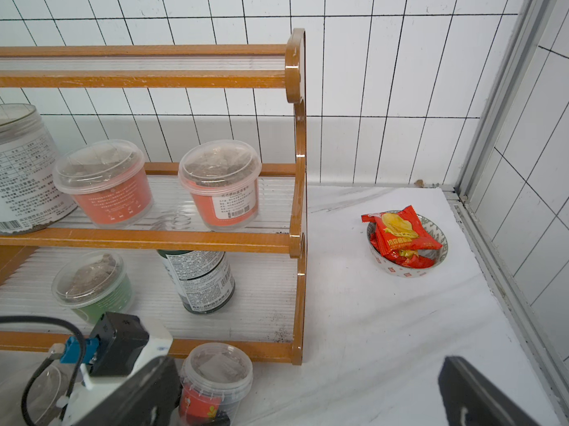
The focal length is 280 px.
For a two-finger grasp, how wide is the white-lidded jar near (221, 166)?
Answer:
Around 7.2 cm
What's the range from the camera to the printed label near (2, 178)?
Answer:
Around 25.2 cm
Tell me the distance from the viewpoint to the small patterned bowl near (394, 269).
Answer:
Around 39.4 cm
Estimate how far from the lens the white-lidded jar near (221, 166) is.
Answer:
Around 26.5 cm
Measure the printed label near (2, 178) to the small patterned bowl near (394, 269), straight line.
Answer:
Around 43.8 cm
